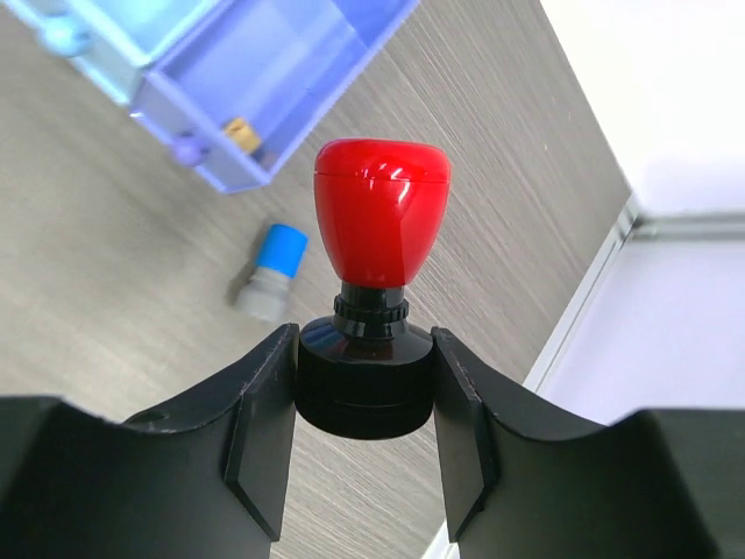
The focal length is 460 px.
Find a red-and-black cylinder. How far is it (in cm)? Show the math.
Pixel: (378, 227)
Opposite edges: (360, 439), (383, 140)
Size in pixels = sqrt((383 - 360)**2 + (439 - 140)**2) = 300 px
True size ~ 7.5 cm
Depth = focal length * true size / size in pixels = 460 * 7.5 / 300 = 11.5 cm
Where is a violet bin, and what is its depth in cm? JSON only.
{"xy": [274, 82], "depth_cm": 31.2}
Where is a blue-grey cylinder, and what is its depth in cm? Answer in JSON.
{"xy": [270, 271], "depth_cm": 29.7}
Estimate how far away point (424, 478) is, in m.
0.415
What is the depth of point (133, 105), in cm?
26.1
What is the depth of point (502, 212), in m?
0.448
